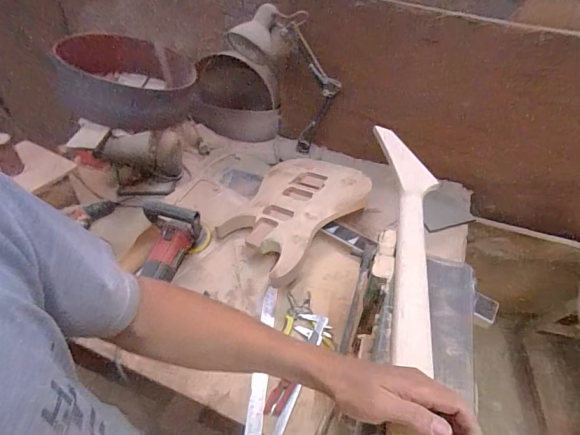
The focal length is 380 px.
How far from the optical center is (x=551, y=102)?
94.0 centimetres

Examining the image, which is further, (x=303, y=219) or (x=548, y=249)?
(x=548, y=249)

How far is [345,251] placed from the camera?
0.922m

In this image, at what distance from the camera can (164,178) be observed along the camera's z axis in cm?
105.4

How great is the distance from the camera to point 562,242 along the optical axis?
1.059 m

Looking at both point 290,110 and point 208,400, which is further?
point 290,110

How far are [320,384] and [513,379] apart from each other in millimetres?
1392

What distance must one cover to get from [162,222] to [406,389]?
650mm

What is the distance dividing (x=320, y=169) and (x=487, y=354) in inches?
43.13

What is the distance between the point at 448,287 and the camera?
56.0 centimetres

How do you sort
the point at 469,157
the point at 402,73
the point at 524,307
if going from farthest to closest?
the point at 524,307 → the point at 469,157 → the point at 402,73

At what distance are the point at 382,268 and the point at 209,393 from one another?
391 millimetres

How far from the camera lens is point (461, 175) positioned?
1.194 metres

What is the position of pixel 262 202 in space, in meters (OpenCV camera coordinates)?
(-0.072, -0.039, 0.978)

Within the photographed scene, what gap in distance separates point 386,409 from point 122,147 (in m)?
0.738

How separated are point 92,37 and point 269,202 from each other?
2.062 feet

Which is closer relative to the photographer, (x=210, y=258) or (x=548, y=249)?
(x=210, y=258)

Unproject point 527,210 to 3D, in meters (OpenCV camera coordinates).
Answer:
(0.739, -0.023, 1.173)

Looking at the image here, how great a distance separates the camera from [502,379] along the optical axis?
143.3 centimetres

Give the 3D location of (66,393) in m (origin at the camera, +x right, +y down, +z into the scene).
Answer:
(-0.152, 0.120, 0.257)

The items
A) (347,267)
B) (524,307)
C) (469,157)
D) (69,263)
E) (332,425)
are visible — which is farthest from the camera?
(524,307)

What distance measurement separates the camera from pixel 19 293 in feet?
0.781

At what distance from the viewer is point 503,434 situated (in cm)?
128.4
